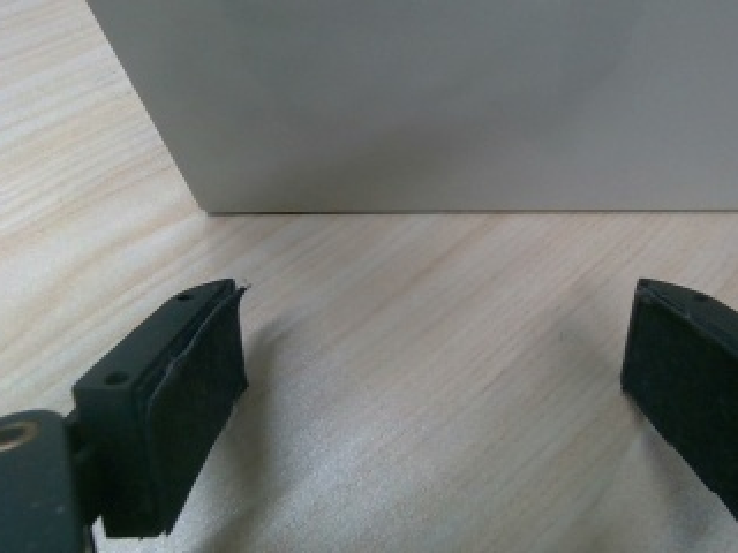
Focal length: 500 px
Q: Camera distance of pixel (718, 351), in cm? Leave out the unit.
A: 6.3
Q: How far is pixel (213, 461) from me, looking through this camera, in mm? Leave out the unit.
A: 103
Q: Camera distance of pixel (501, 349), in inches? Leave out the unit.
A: 4.5
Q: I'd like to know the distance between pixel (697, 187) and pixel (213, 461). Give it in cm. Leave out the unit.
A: 13.0
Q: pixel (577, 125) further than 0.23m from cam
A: No
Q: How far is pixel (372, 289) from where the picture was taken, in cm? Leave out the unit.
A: 12.1
